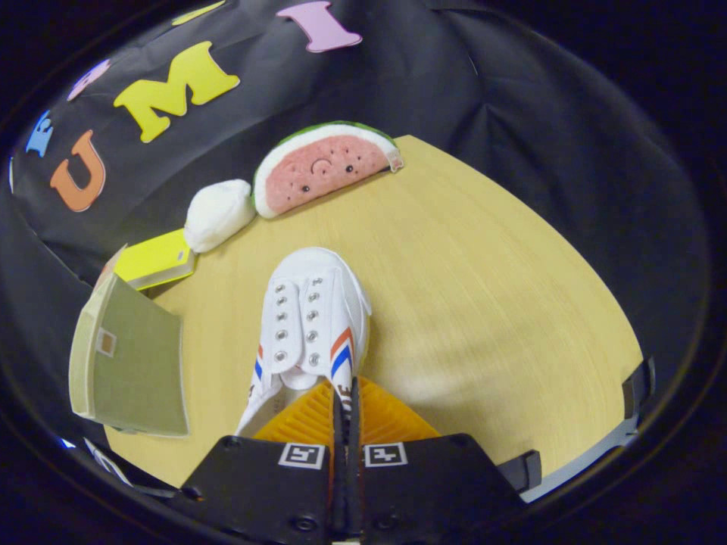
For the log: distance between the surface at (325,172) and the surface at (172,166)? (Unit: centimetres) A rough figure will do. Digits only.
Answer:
52
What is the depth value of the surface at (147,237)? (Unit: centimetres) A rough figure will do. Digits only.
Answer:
59
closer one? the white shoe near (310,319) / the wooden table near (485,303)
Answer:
white shoe
